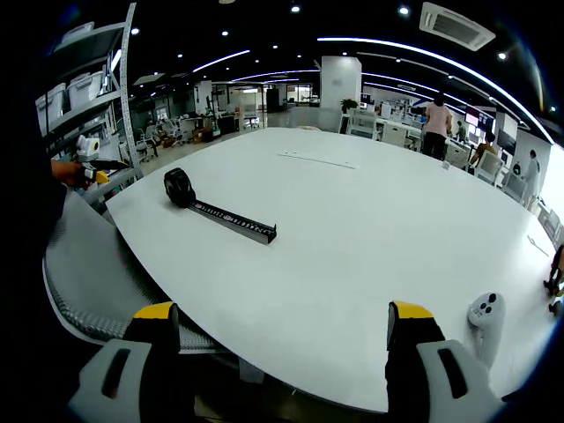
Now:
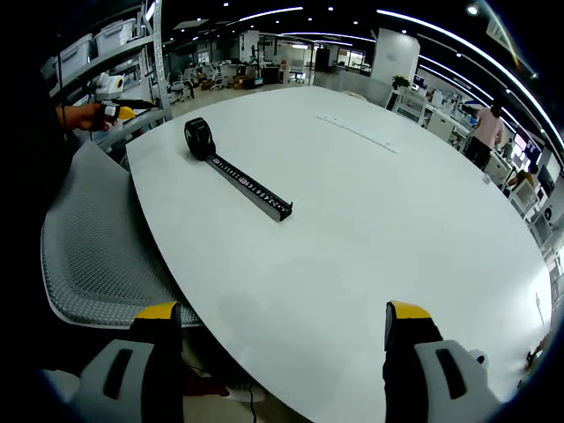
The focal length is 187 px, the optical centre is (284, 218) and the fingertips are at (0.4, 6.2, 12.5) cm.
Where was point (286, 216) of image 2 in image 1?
[273, 238]
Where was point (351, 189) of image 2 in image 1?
[323, 206]
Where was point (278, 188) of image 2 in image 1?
[259, 218]
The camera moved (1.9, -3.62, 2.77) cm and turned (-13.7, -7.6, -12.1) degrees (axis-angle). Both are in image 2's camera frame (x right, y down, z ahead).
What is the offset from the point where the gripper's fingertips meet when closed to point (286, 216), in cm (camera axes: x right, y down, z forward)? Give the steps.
In image 1: (273, 238)
Lens distortion: small
With the camera's turn undone = (273, 238) rotated by (13.7, 7.6, 12.1) degrees = (299, 193)
Disparity in y = 193 - 216 = -23 px
Pixels from centre = 193 - 218 = -25 px
Depth = (focal length · move down - pixels from centre · move ahead) / disparity = (187 · (-3.62) - (-25) · 2.77) / (-23) = (-676.94 - (-69.25)) / (-23) = -607.69 / (-23) = 26.4 cm
Right of the camera = (x - centre x) · depth / focal length = (286 - 284) · 26.4 / 187 = 0.3 cm
Down from the camera = (y - centre y) · depth / focal length = (216 - 218) · 26.4 / 187 = -0.3 cm
Offset = (right, down, depth) - fingertips = (0.3, -0.3, 26.4) - (0.4, 6.2, 12.5) = (-0.1, -6.5, 13.9) cm
Between the fingers? no
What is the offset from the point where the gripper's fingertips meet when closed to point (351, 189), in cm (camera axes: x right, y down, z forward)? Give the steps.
In image 1: (323, 206)
Lens distortion: too large to triangulate
Estimated depth ≈ 32.8 cm
Right of the camera ≈ 12.4 cm
Down from the camera ≈ -5.4 cm
Offset = (right, down, depth) - fingertips = (12.4, -5.4, 32.8) - (0.4, 6.2, 12.5) = (12.0, -11.6, 20.3) cm
Between the fingers? no
